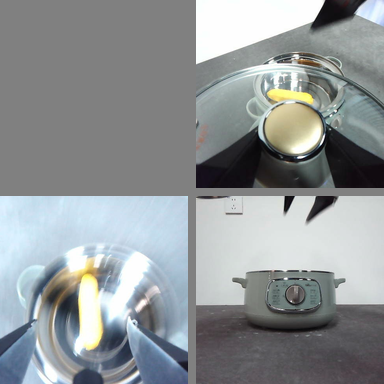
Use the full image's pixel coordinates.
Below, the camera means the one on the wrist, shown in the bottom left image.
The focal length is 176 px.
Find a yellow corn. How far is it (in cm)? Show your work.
Pixel: (89, 312)
Opposite edges: (88, 350), (92, 275)
Size in pixels = √((92 - 88)² + (350 - 275)²) = 75 px
True size ≈ 14.4 cm
Distance from the camera = focal length · true size / size in pixels = 176 · 14.4 / 75 = 33.8 cm
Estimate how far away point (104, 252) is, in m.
0.313
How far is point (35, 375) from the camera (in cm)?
39.6
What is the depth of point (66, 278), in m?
0.331
